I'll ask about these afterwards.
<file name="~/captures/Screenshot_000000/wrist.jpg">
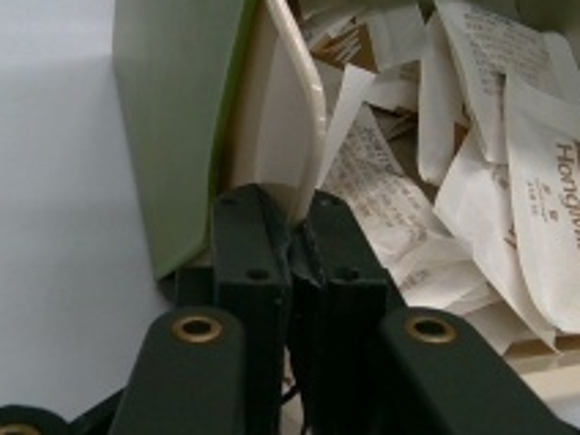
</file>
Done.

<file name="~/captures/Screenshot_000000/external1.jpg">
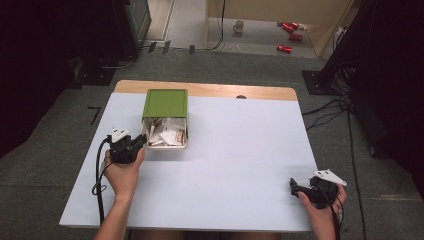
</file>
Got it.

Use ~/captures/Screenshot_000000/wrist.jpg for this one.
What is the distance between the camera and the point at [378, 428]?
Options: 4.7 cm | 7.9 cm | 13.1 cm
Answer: 7.9 cm
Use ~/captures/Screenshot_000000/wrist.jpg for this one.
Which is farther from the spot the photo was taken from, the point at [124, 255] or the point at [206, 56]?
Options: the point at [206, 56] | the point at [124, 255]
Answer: the point at [124, 255]
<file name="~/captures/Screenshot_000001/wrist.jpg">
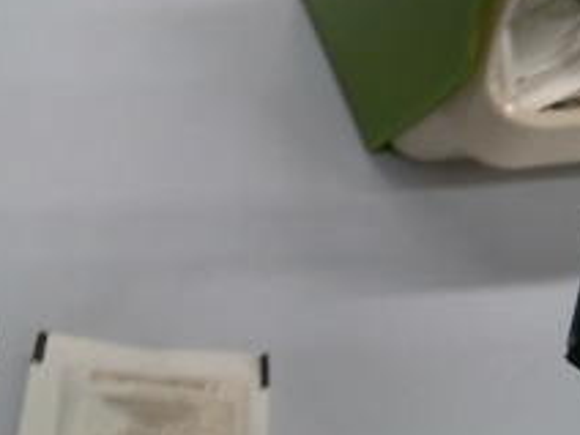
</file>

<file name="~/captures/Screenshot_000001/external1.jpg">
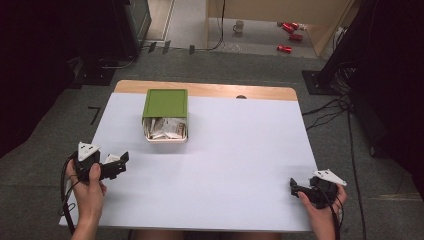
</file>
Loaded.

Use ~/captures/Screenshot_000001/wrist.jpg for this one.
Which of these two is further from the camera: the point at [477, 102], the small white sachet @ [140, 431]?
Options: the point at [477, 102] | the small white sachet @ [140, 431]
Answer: the point at [477, 102]
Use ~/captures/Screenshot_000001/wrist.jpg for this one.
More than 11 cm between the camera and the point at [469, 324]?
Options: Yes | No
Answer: Yes
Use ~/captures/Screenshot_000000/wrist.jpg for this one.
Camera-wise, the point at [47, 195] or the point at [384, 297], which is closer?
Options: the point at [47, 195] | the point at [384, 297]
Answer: the point at [384, 297]
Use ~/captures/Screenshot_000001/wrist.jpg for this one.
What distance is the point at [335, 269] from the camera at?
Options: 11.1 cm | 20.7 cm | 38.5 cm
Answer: 20.7 cm
